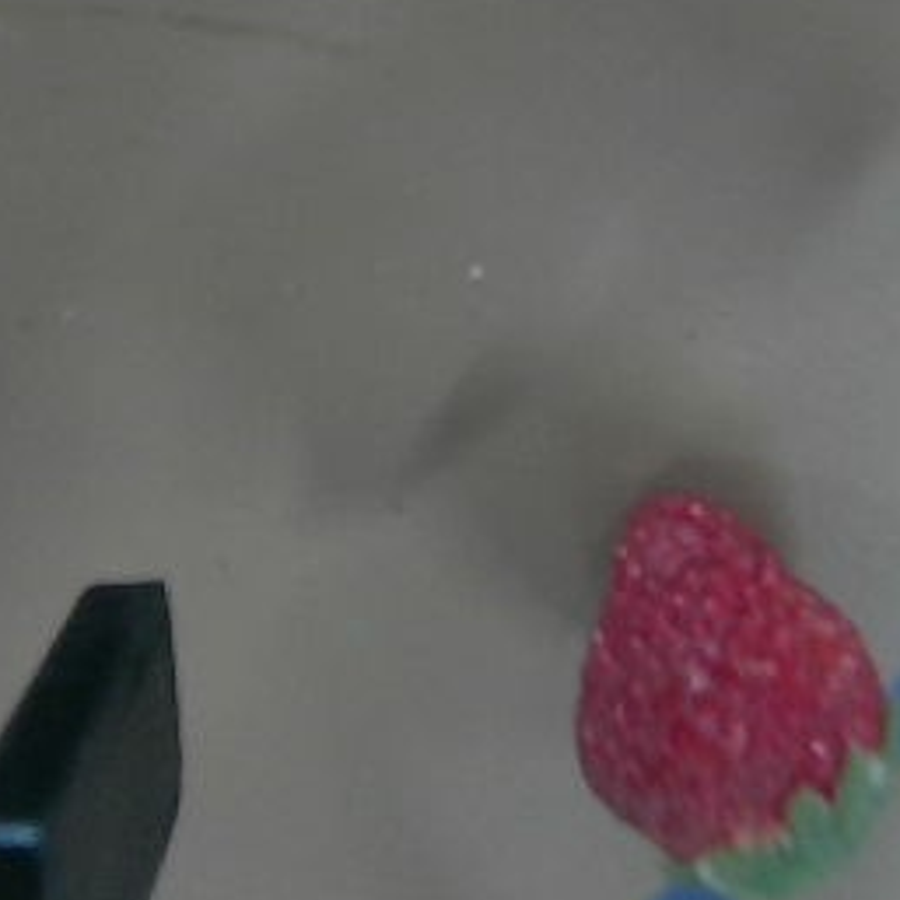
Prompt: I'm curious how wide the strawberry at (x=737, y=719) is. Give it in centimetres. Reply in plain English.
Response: The width across the strawberry at (x=737, y=719) works out to 3.4 cm.

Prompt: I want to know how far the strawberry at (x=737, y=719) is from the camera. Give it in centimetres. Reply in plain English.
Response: The strawberry at (x=737, y=719) has a depth from the camera of 15.9 cm.

